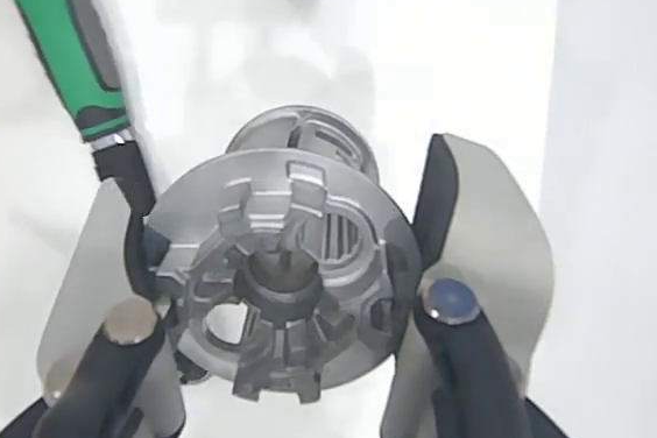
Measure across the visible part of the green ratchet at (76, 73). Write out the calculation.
Physical size ≈ 2.6 cm
Edge pixels: (52, 84), (113, 58)
Size in pixels = √((113 - 52)² + (84 - 58)²) = 66 px
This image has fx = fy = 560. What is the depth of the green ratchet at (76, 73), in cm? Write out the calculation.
Depth = focal length × physical size / size in pixels = 560 × 2.6 / 66 = 22.1 cm
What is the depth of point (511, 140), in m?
0.242
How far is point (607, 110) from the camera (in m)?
0.840
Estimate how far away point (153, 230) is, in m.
0.110
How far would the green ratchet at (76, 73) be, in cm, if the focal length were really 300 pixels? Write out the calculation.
Depth = focal length × physical size / size in pixels = 300 × 2.6 / 66 = 11.8 cm
